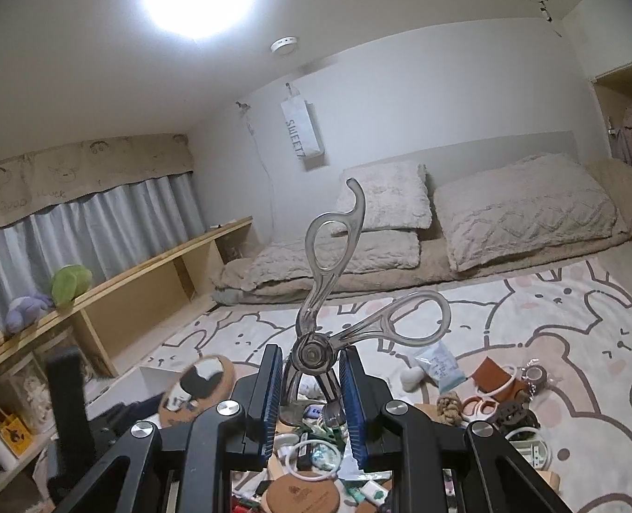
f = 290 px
The distance between the lens and the surface at 260,403 is 7.6 centimetres.
The wooden shelf at 132,295 is at a depth of 104.9 centimetres.
Ranking the box at 155,377 and the coaster at 197,386 by depth, the farther comes out as the box.
